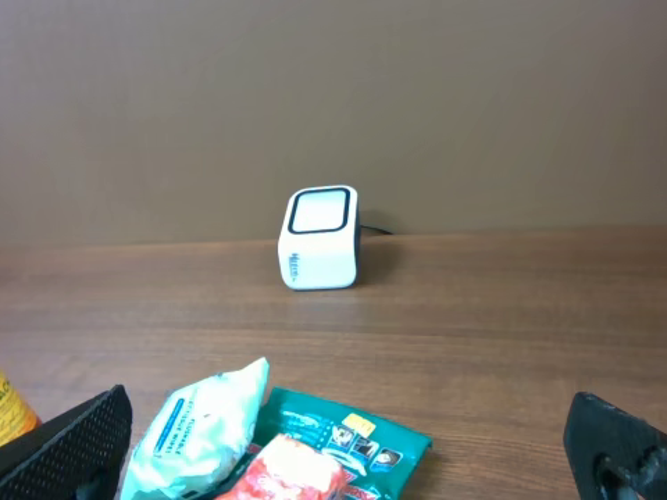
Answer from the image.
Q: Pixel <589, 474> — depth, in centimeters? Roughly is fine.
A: The depth is 8 cm.
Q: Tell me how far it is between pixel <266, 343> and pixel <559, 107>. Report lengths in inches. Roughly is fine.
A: My estimate is 17 in.
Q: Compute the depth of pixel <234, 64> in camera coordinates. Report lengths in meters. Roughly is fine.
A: I'd estimate 0.59 m.
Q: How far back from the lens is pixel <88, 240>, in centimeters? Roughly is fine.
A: Approximately 79 cm.
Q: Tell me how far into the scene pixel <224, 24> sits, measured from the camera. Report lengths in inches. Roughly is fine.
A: The depth is 22 in.
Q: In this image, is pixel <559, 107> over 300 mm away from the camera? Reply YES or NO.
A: YES.
